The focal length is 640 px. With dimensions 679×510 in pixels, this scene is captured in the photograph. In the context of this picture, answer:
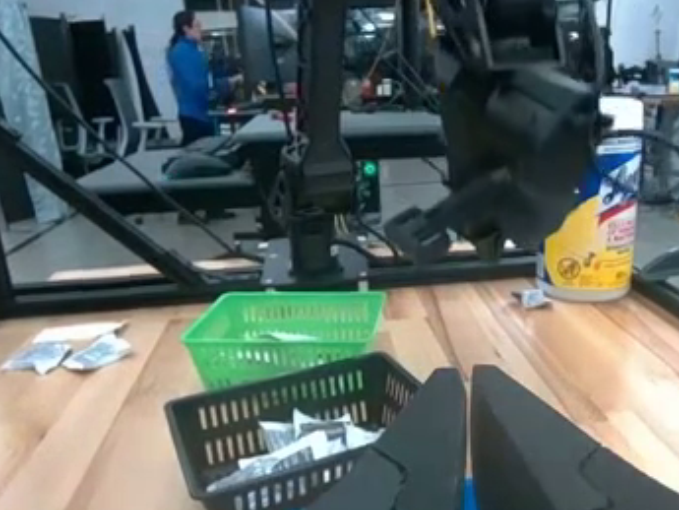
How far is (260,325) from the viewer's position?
0.607 meters

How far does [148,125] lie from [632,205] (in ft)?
11.793

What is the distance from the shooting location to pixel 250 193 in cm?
111.0

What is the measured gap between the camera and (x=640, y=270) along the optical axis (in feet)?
2.247

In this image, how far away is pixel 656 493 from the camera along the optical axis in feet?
0.194

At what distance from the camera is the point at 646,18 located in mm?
3890

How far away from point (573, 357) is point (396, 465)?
52.9 centimetres

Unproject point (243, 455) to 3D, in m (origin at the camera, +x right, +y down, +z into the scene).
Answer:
(-0.063, 0.134, 0.426)

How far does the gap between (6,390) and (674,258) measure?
684mm

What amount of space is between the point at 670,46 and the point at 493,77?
13.673ft

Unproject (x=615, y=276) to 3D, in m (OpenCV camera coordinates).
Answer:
(0.302, 0.023, 0.665)

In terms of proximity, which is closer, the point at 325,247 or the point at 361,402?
the point at 361,402

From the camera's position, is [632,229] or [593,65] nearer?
[593,65]

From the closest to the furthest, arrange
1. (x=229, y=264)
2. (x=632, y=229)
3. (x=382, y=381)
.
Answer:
(x=382, y=381), (x=632, y=229), (x=229, y=264)

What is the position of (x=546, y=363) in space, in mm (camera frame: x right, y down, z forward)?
(183, 96, 542)

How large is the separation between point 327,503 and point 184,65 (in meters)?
3.965

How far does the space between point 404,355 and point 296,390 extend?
0.541ft

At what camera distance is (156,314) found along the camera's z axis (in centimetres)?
74.1

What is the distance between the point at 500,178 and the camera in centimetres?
47.4

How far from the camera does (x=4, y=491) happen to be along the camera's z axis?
0.434 m

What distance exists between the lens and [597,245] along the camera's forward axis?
654 mm

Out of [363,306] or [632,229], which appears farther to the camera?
[632,229]

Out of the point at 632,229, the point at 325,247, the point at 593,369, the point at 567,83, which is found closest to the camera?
the point at 567,83
